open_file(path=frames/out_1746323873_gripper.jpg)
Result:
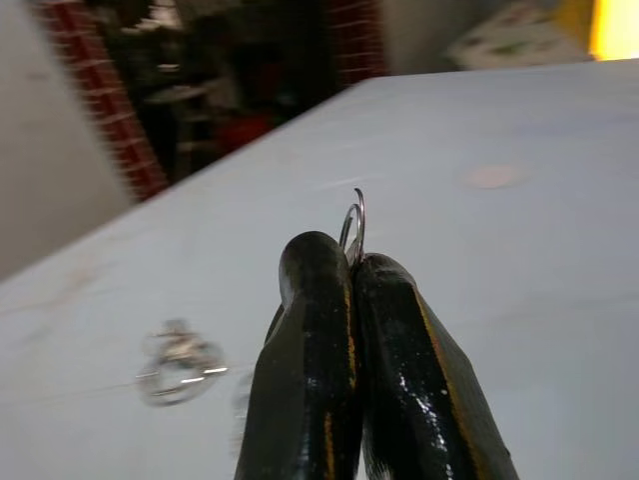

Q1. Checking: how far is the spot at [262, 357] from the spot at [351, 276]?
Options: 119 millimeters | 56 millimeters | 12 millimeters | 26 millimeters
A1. 26 millimeters

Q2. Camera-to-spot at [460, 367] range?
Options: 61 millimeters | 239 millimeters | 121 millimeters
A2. 61 millimeters

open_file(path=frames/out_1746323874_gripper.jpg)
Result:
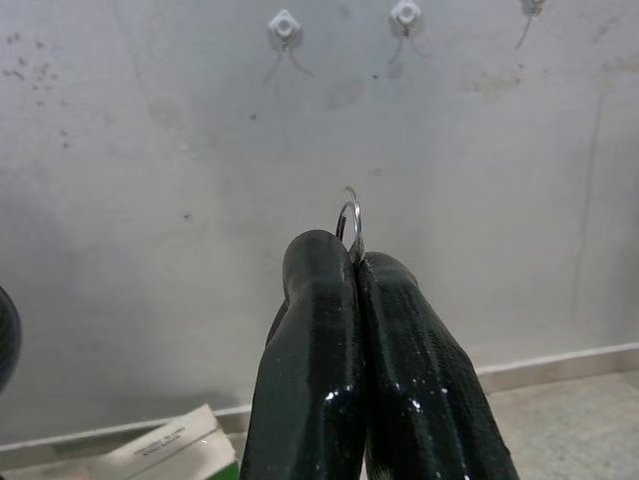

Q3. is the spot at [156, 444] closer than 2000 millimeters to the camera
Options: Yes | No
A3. Yes

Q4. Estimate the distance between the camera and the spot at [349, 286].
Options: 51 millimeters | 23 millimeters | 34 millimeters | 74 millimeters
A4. 74 millimeters

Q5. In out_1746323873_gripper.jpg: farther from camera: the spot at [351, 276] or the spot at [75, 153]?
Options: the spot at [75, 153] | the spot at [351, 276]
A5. the spot at [75, 153]

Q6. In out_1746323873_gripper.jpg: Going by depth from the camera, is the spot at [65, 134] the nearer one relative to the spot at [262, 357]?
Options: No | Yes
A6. No

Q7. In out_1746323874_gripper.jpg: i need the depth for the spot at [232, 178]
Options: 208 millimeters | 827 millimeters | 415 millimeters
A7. 827 millimeters

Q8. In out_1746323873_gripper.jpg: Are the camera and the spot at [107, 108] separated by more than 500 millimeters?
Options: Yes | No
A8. Yes

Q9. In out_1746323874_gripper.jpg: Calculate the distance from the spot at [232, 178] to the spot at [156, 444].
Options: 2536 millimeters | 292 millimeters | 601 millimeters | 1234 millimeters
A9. 601 millimeters

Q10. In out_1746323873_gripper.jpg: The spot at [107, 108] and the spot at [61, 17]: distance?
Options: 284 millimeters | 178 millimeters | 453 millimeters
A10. 178 millimeters

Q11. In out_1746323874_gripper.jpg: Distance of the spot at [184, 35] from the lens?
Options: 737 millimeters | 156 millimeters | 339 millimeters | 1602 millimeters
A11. 737 millimeters

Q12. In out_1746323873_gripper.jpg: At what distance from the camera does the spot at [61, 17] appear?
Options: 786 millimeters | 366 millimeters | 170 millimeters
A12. 786 millimeters

